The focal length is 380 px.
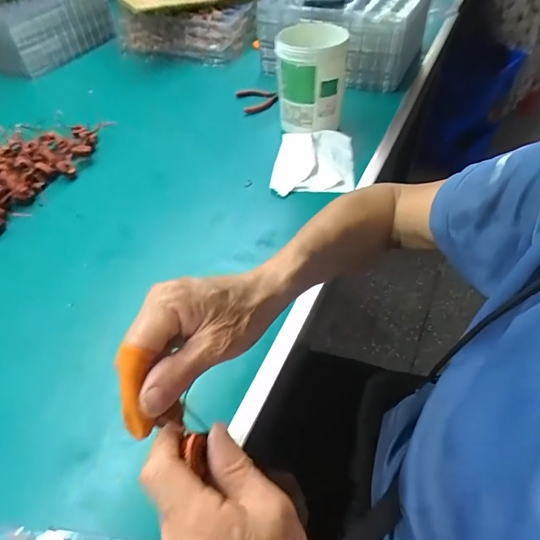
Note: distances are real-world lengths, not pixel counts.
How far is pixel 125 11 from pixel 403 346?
1131 millimetres

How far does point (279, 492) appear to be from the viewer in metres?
0.205

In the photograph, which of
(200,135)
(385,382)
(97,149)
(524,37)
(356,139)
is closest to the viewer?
(385,382)

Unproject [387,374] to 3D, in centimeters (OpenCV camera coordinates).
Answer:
(16.6, 14.9, 52.2)

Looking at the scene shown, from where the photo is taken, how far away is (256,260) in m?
0.469

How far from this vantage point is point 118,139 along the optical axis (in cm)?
66.5

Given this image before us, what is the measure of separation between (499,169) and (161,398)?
0.987ft

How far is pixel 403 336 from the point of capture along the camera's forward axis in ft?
3.877

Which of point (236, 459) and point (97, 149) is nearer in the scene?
point (236, 459)

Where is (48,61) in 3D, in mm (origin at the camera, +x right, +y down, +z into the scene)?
(-482, -454, 847)

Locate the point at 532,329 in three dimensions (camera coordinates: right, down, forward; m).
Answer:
(0.173, 0.040, 0.243)

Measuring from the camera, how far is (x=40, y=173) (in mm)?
581

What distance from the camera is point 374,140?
878 mm

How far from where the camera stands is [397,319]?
4.199ft

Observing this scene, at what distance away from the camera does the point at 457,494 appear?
0.296 metres

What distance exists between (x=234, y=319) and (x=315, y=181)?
0.363m

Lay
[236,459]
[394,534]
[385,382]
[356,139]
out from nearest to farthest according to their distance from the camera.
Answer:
1. [236,459]
2. [394,534]
3. [385,382]
4. [356,139]

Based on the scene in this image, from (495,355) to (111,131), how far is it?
66.5 cm

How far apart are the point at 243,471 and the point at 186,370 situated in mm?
66

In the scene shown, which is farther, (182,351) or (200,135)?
(200,135)

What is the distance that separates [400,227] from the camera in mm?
386

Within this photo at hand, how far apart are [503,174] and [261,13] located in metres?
0.627

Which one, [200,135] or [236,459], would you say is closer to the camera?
[236,459]
